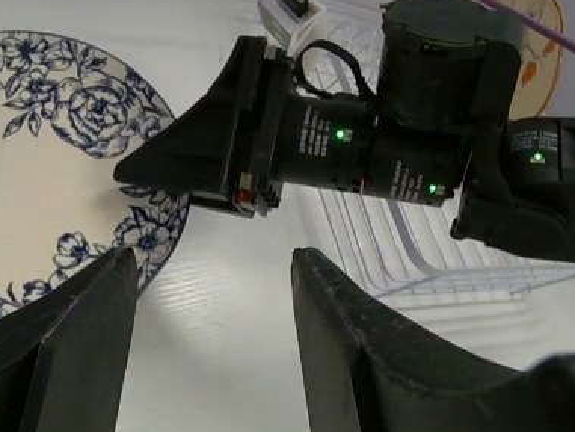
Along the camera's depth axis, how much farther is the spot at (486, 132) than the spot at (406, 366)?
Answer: 9.4 inches.
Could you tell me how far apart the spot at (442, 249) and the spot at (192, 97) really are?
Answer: 12.3 inches.
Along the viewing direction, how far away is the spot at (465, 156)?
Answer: 13.2 inches.
